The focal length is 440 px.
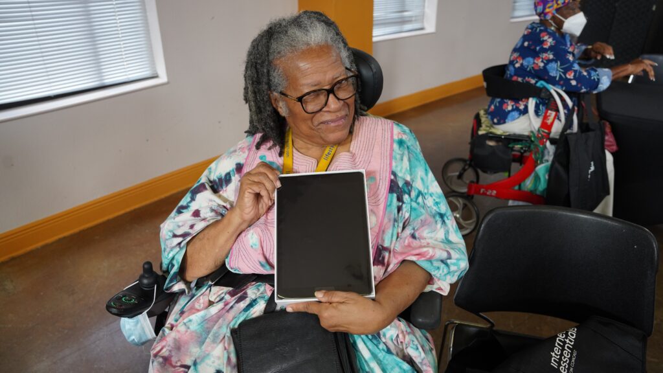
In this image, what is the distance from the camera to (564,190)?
2205 mm

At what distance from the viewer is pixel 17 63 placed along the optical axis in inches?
94.0

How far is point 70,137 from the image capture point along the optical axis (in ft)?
8.59

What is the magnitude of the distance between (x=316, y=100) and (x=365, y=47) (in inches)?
116

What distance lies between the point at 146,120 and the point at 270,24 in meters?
1.99

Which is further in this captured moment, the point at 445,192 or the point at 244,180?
the point at 445,192

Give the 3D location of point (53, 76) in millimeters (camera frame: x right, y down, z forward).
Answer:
(-1600, -631, 2551)

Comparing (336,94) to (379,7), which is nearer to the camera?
(336,94)

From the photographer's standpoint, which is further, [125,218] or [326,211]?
[125,218]

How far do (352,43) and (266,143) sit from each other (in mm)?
2734

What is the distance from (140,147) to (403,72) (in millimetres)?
2936

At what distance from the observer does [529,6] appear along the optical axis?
5.88 meters

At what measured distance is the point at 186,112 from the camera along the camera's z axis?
309cm

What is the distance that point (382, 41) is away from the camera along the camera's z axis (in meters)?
4.41

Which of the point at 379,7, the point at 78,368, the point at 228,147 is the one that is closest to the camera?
the point at 78,368

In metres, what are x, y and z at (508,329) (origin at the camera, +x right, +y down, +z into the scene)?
(0.82, 0.66, 2.05)

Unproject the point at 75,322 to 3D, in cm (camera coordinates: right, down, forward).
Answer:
(-122, 65, 212)

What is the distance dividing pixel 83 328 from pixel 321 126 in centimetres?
164

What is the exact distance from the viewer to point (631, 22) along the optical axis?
5340 millimetres

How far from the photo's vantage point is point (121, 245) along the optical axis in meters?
2.68

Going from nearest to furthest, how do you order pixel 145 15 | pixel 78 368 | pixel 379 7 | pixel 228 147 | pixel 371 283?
1. pixel 371 283
2. pixel 78 368
3. pixel 145 15
4. pixel 228 147
5. pixel 379 7

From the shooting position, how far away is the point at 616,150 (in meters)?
2.40

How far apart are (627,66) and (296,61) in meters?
2.07
